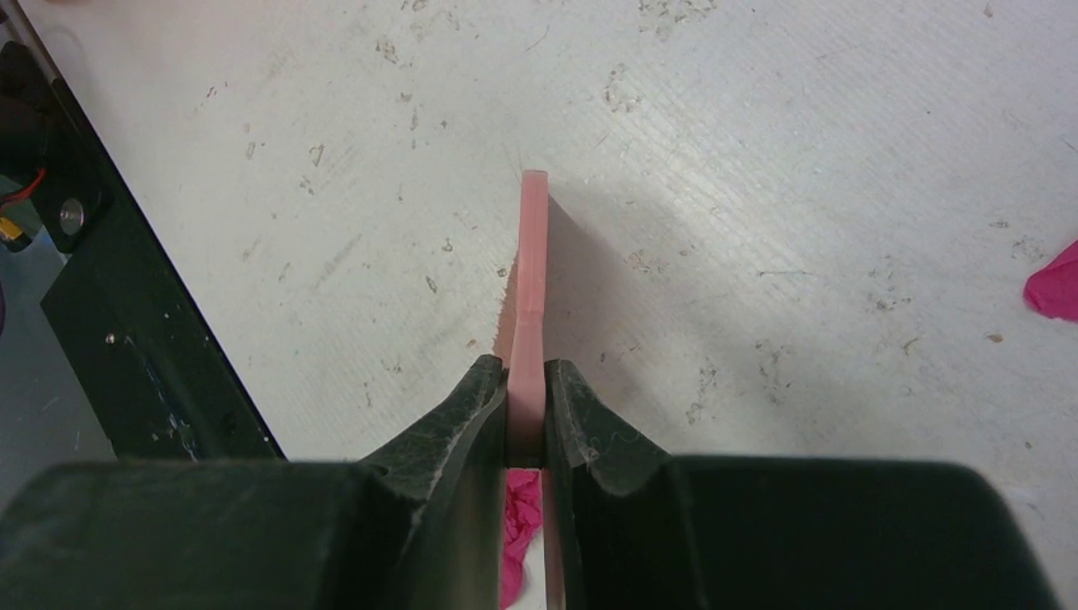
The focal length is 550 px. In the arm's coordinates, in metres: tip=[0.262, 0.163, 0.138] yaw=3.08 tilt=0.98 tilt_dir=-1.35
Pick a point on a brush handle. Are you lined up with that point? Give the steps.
Brush handle: at (534, 292)
Where the gripper would land, going straight down: (632, 353)
Error right in the image ≈ -0.010 m
Error up in the image ≈ 0.024 m
Image right, in the arm's axes = (cos(yaw), sin(yaw)) = (cos(3.08), sin(3.08)) = (-0.998, 0.062)
Image up, in the arm's axes = (-sin(yaw), cos(yaw)) = (-0.062, -0.998)
Move = error right · image right + error up · image up = -0.010 · (-0.998, 0.062) + 0.024 · (-0.062, -0.998) = (0.008, -0.025) m
Goal = tip + move = (0.262, 0.163) + (0.008, -0.025) = (0.270, 0.138) m
Distance to move = √(0.008² + (-0.025)²) = 0.026 m
Lined up (within 0.02 m)? 0.026 ≥ 0.02, so no
